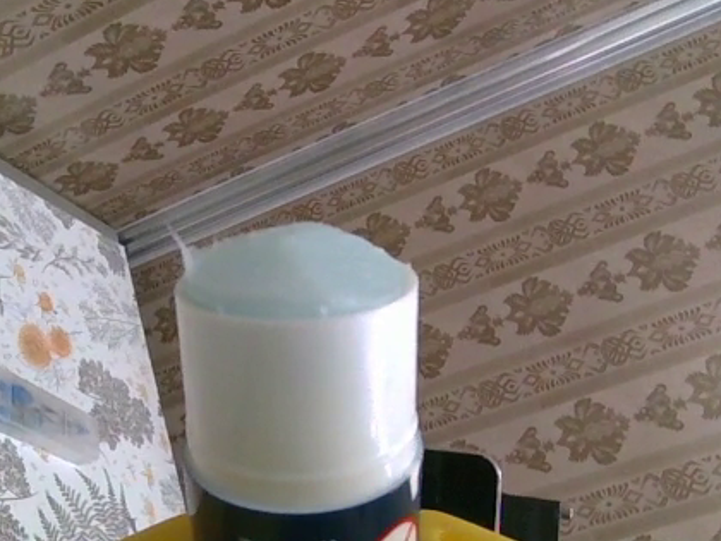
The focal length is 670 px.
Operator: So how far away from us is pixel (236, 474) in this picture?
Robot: Approx. 2.3 inches.
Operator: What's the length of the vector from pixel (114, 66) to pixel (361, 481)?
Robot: Approx. 24.0 inches.
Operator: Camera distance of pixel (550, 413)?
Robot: Approx. 28.2 inches.
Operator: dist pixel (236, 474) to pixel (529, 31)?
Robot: Approx. 30.9 inches.
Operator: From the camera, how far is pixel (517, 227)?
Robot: Approx. 30.7 inches.
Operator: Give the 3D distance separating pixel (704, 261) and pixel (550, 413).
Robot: Approx. 8.8 inches.
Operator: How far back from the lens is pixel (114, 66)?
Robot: Approx. 23.3 inches.
